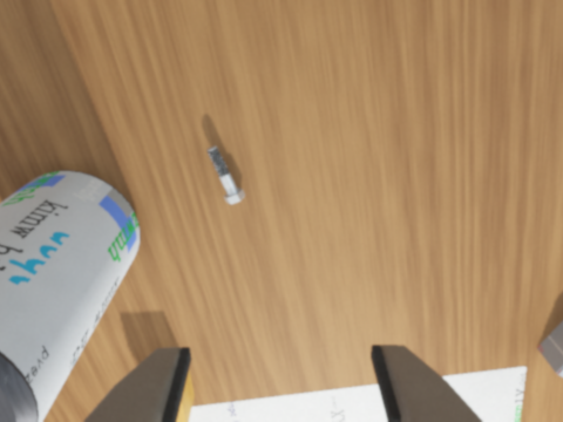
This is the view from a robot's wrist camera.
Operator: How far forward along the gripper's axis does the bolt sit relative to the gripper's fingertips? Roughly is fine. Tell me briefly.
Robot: 13 cm in the pointing direction.
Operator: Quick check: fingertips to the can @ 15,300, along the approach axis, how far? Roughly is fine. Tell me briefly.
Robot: 3 cm in the pointing direction.
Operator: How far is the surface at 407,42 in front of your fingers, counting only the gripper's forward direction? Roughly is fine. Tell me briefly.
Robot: Around 14 cm to go.
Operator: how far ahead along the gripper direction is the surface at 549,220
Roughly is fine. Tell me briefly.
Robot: I'd say 13 cm.
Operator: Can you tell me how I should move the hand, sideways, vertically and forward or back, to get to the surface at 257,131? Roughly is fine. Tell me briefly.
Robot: About 1 cm left, 2 cm up and 13 cm forward.
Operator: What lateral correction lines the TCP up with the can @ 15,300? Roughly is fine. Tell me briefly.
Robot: From here, 8 cm left.
